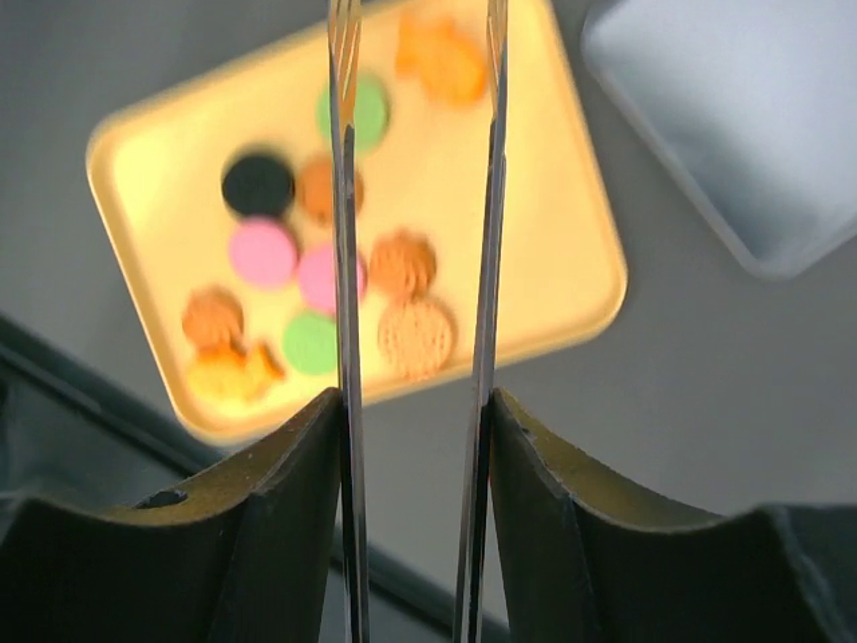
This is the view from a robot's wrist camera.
Question: If a laser pointer held at the black cookie at (257, 186) put its dot on the orange swirl cookie at (415, 328), in which direction across the image was it shining, left or right?
Answer: Right.

Question: If the black cookie at (257, 186) and the orange swirl cookie at (415, 328) are sorted by x with reverse=False, which ends up last, the black cookie at (257, 186) or the orange swirl cookie at (415, 328)?
Answer: The orange swirl cookie.

Question: If y grows downward from the top of the photo, does the orange swirl cookie at (415, 328) have a bigger y than the black cookie at (257, 186)?
Answer: Yes.

